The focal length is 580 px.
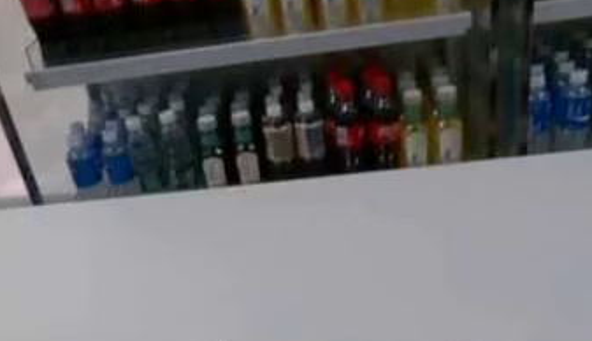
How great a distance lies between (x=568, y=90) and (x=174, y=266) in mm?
1086

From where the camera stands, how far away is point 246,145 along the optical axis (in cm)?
125.4

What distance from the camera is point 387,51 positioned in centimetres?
135.6

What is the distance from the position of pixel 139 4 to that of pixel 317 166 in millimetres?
480

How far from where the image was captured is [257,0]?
1.138m

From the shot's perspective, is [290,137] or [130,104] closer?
[290,137]

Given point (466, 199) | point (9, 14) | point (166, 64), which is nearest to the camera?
point (466, 199)

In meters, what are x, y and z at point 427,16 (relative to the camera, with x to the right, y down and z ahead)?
(0.255, -0.295, 1.136)

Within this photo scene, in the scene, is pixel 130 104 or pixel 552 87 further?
pixel 130 104

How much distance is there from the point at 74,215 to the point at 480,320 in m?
0.281

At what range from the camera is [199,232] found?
35.8cm

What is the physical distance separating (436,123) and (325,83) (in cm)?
25.2

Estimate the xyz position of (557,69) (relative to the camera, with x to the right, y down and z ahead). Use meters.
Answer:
(0.560, -0.214, 1.238)

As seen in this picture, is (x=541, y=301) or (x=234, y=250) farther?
(x=234, y=250)

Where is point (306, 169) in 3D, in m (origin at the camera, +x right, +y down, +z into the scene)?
(0.023, 0.000, 1.269)

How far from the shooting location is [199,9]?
1.153 m

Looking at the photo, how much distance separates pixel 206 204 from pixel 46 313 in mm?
123

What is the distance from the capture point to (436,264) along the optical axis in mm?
298

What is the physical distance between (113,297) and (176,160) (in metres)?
0.974

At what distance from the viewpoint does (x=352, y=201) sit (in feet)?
1.207

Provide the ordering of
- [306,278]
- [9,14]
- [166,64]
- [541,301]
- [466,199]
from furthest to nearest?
[9,14], [166,64], [466,199], [306,278], [541,301]

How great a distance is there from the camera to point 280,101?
4.201 ft

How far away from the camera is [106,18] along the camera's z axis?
1.158 metres
